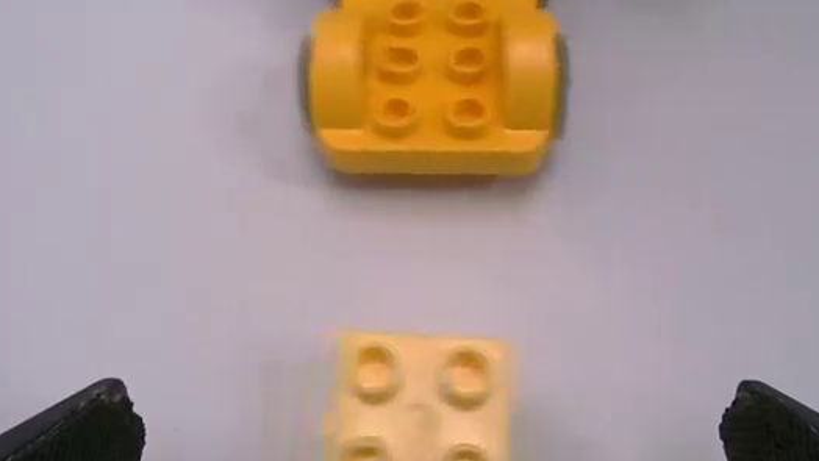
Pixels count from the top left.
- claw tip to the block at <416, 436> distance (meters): 0.009
